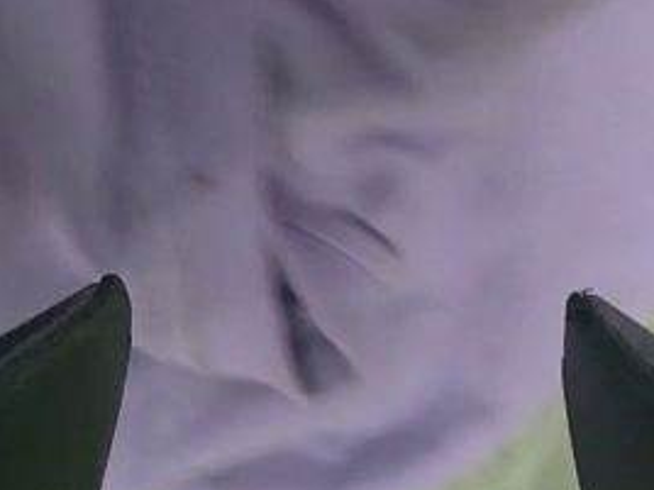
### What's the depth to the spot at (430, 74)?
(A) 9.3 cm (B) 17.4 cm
B

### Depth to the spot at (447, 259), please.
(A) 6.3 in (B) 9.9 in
B

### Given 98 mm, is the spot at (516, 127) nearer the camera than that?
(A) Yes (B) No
B

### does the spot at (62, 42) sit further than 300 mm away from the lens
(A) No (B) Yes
A

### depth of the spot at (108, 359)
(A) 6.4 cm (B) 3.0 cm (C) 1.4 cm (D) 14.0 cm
D

